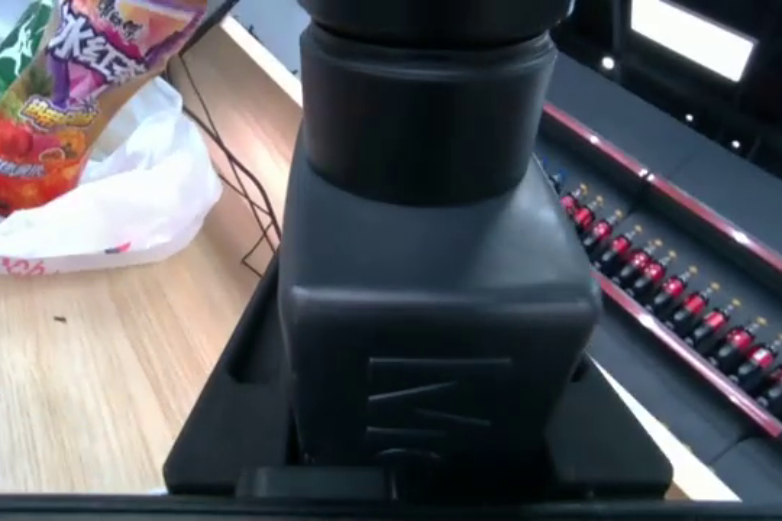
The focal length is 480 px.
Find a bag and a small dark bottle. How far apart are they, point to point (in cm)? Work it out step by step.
Bag: pixel (123, 222), depth ≈ 27.2 cm
Small dark bottle: pixel (684, 317), depth ≈ 183.7 cm
Difference across the image ≈ 138.8 cm
Depth difference = 183.7 − 27.2 = 156.5 cm
Total distance = √(difference across the image² + depth difference²) = √(138.8² + 156.5²) = 209.2 cm
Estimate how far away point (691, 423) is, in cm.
156.2
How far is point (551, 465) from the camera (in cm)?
7.0
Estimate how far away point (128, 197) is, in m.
0.27
